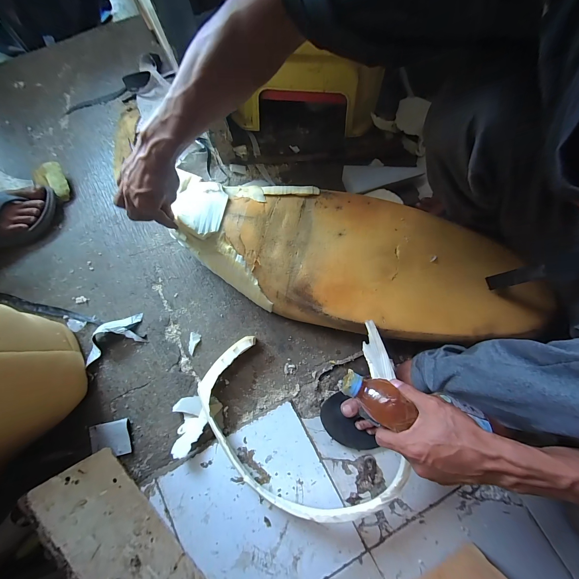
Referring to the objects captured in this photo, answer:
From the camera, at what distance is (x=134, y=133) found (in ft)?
2.188

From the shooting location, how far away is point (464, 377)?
367 millimetres

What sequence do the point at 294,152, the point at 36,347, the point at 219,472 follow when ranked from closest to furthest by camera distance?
the point at 36,347 < the point at 219,472 < the point at 294,152

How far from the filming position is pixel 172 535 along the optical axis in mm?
463

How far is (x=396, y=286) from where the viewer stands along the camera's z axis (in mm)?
486

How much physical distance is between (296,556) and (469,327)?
516 mm

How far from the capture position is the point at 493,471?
0.877ft

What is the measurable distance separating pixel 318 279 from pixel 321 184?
0.947 feet

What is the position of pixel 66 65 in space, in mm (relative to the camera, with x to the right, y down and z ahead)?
(-619, -622, 711)

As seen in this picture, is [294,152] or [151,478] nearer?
[151,478]

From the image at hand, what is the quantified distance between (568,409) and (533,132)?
0.891 ft

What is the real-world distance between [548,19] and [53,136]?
95.9 cm

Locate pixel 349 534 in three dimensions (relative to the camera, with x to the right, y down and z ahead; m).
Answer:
(0.109, 0.445, 0.464)

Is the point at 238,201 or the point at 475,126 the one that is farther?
the point at 238,201

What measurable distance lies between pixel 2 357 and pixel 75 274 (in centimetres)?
26.2

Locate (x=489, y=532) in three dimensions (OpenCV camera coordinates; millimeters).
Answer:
(366, 445, 468)

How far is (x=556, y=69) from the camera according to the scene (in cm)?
17.5

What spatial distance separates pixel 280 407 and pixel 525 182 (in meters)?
0.522

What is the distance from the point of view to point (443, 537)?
460 millimetres

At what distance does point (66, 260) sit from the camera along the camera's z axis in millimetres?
592

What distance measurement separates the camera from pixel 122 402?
0.533 m

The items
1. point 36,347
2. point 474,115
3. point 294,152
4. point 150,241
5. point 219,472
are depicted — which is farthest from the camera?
point 294,152

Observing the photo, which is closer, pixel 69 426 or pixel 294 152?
pixel 69 426
